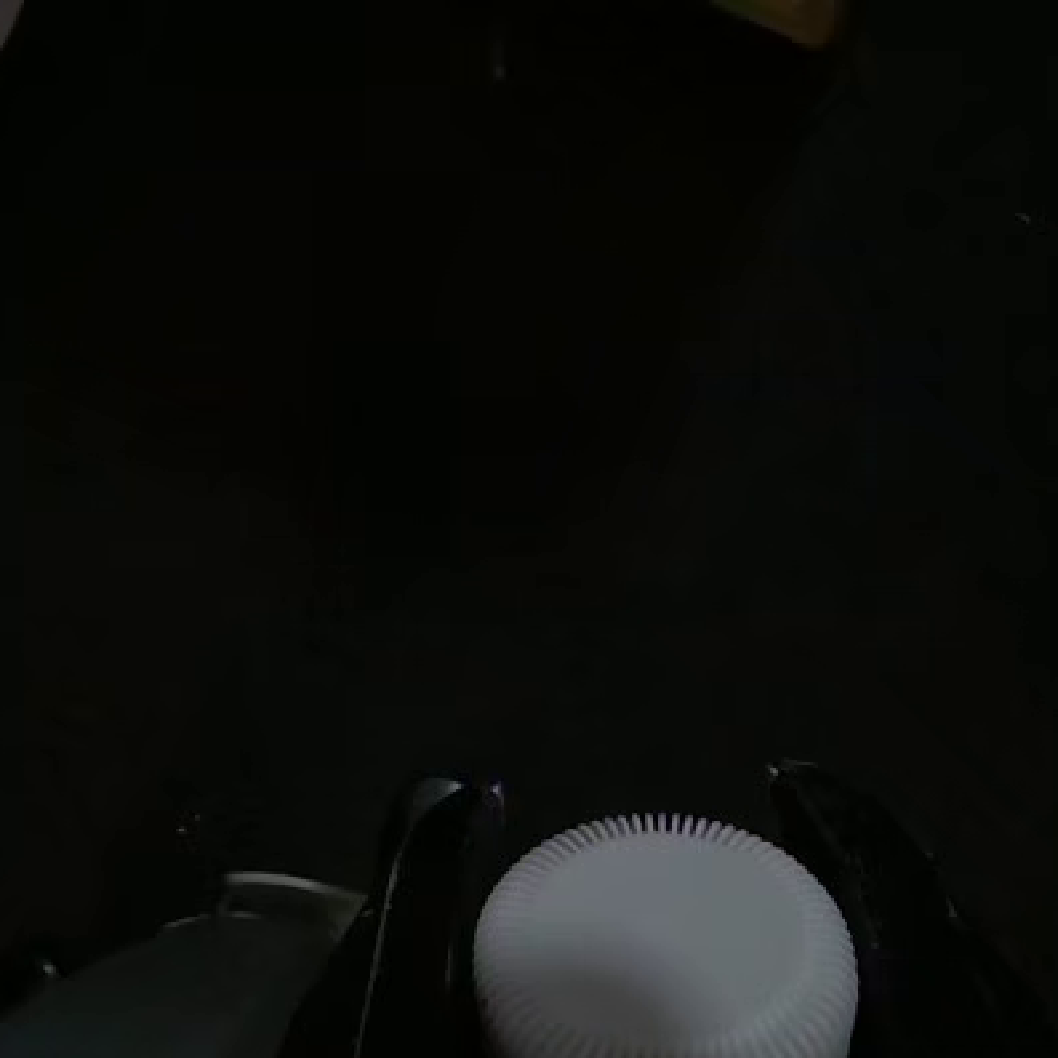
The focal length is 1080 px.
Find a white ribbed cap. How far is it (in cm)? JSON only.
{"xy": [662, 958], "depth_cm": 7.0}
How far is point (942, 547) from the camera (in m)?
0.642
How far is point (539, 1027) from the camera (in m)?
0.068
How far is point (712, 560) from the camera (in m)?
0.642
